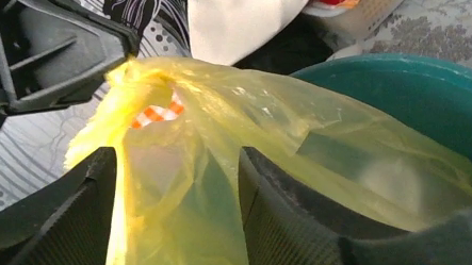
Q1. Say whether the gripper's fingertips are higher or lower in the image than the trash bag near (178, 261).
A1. In the image, the gripper's fingertips appear higher than the trash bag near (178, 261).

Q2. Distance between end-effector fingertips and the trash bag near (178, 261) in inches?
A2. Distance from the fingertips to the trash bag near (178, 261): 3.8 in.

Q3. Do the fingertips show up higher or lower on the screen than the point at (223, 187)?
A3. In the 2D image, the fingertips appear higher than the point at (223, 187).

